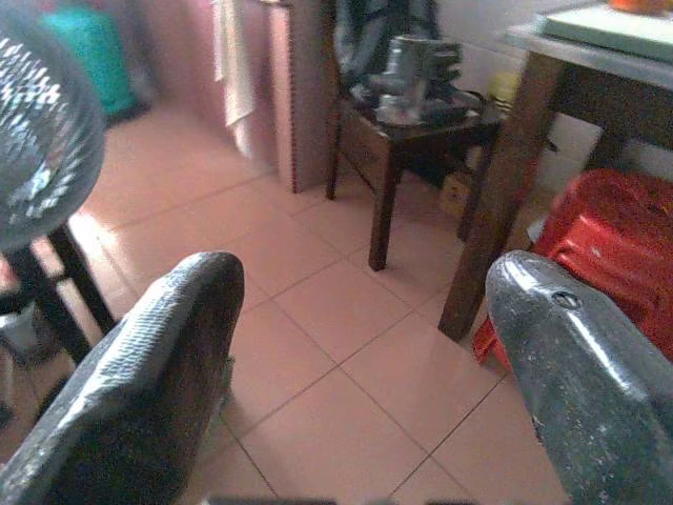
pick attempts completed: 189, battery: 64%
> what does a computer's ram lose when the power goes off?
the data stored in it
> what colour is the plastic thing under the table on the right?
it's red.
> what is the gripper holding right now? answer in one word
nothing
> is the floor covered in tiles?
yes, it's tiled
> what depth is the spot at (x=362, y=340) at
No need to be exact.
approximately 1.02 m
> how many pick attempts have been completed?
189 pick attempts have been completed.
